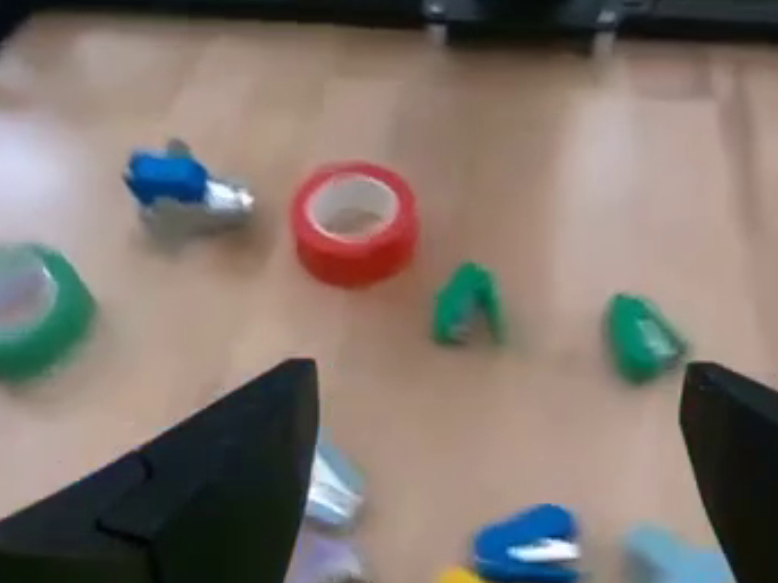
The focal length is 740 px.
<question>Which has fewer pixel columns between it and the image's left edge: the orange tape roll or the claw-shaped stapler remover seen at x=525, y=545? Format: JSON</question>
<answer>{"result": "the orange tape roll"}</answer>
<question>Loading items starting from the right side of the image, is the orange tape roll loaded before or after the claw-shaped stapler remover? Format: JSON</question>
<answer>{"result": "after"}</answer>
